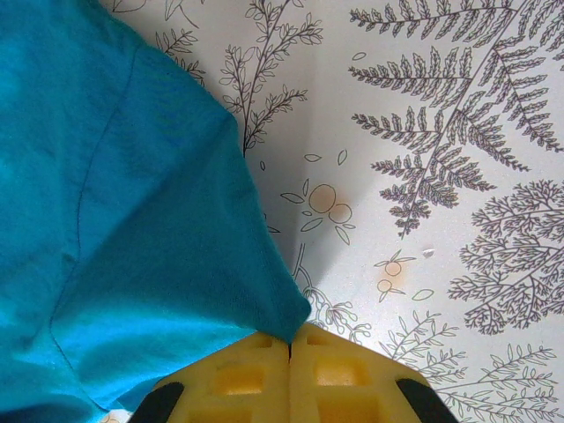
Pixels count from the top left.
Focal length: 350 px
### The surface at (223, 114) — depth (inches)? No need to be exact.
6 in.

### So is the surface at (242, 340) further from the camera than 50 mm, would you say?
Yes

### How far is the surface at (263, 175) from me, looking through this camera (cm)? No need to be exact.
The camera is 15 cm from the surface at (263, 175).

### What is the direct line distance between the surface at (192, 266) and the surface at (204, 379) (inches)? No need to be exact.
Around 3 in, point to point.

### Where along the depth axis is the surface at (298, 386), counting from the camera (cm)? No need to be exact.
It's 6 cm away.

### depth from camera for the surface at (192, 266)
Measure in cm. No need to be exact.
About 13 cm.

